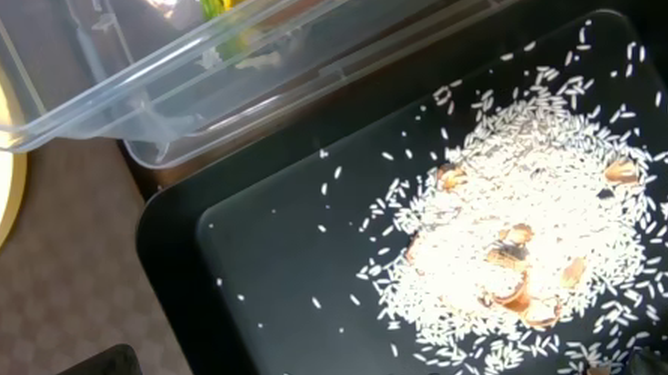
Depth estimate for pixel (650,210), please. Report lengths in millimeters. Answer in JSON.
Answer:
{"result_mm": 222}
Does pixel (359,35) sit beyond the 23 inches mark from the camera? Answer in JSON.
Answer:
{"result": false}
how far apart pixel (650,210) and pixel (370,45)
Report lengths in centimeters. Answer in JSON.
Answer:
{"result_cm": 16}
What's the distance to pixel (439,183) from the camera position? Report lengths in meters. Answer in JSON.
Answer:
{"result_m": 0.25}
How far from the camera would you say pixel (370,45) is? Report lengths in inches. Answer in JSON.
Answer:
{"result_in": 10}
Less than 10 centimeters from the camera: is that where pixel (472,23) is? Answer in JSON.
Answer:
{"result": false}
